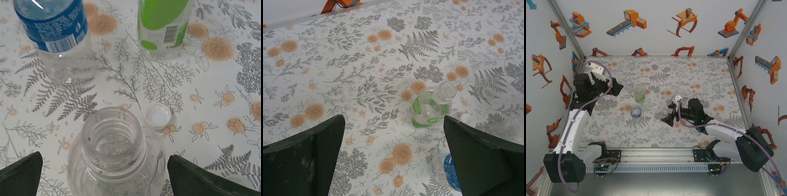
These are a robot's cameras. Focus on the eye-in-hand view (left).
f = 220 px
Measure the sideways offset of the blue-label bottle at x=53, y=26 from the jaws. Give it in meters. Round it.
My estimate is 0.05 meters left.
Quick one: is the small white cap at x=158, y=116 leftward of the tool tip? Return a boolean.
false
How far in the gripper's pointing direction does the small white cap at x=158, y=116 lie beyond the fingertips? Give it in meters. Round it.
That'd be 0.10 meters.
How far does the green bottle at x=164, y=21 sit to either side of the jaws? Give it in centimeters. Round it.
6 centimeters right to line up with the green bottle at x=164, y=21.
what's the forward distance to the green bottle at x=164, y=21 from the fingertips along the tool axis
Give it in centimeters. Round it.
Around 16 centimeters to go.
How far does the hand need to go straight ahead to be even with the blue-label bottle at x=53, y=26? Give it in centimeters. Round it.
The blue-label bottle at x=53, y=26: 12 centimeters.
